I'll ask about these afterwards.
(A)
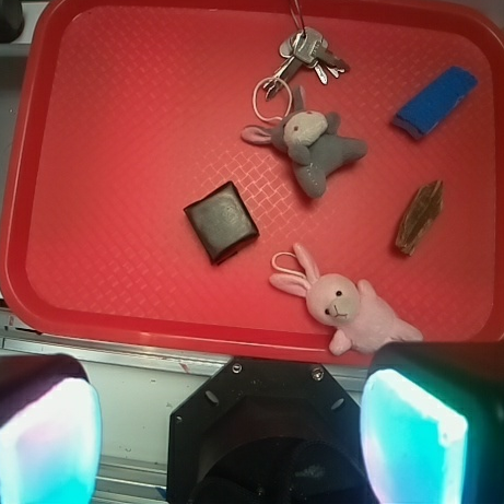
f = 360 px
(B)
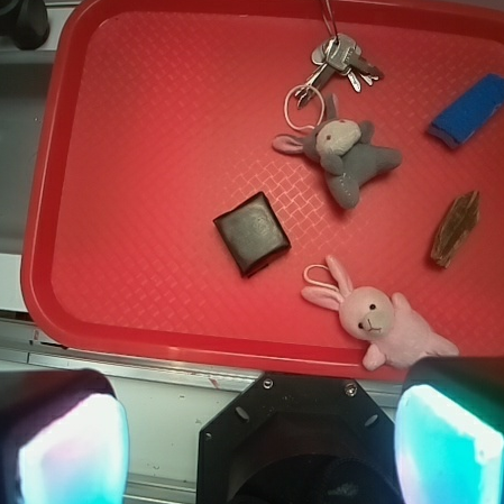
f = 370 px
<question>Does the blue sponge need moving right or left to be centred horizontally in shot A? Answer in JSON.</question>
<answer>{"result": "left"}</answer>
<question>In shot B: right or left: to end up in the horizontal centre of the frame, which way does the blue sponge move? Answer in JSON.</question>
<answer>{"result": "left"}</answer>
